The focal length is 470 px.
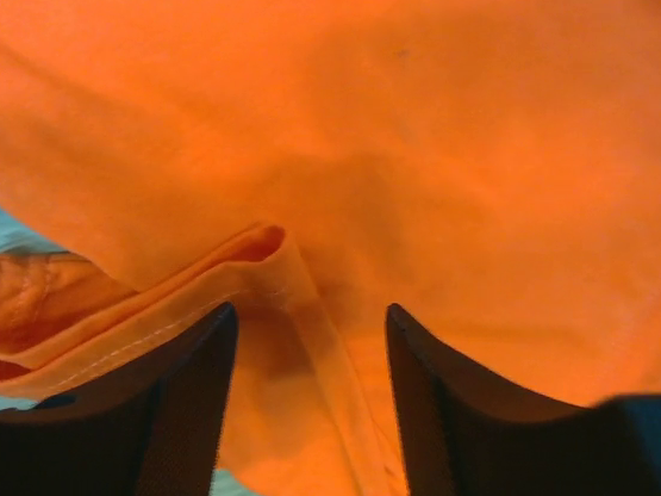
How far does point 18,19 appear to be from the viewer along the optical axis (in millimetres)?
129

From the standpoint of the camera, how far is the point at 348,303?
0.18 m

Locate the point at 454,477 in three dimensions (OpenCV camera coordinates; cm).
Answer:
(1.8, 3.3, 6.6)

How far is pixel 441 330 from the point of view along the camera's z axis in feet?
0.62

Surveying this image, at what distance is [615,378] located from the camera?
0.725 feet

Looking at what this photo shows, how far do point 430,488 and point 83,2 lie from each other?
15.0 centimetres

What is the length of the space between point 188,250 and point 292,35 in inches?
3.00

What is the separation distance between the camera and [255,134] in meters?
0.15

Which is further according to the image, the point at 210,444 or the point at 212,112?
the point at 212,112

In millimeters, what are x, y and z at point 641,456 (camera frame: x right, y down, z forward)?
(22, 14, 32)

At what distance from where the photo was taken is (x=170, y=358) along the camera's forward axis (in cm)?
9.9

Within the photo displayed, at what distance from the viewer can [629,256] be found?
0.658 ft

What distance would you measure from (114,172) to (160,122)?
0.02 m

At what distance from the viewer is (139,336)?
0.15 meters

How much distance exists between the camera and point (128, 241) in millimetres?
150

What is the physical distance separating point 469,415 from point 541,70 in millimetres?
144

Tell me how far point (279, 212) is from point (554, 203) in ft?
0.36

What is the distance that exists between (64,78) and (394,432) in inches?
7.10

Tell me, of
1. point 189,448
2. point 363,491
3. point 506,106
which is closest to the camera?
point 189,448

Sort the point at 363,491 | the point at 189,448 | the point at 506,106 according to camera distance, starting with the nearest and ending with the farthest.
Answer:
the point at 189,448 < the point at 506,106 < the point at 363,491

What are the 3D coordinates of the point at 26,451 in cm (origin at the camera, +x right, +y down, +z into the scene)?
(-3.1, 2.1, 4.7)

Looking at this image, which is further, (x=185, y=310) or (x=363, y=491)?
(x=363, y=491)

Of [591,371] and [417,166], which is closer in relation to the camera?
[417,166]
